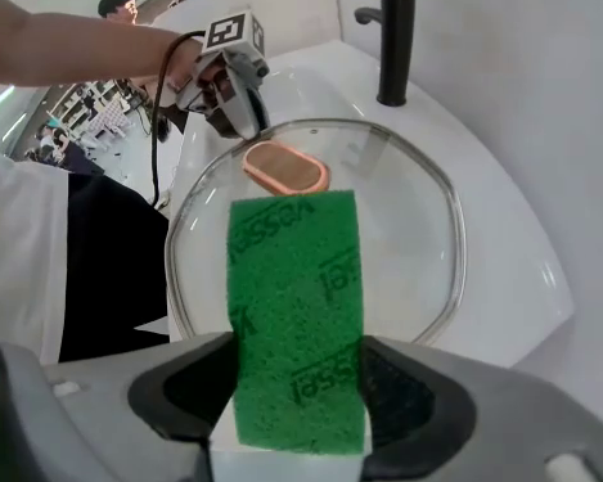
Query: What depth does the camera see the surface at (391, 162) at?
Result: 8.1 in
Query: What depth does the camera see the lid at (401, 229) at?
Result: 6.9 in
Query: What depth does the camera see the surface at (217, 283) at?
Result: 7.3 in
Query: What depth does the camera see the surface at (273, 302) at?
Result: 3.5 in
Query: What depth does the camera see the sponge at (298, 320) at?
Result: 3.5 in
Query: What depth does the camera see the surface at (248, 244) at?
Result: 3.7 in
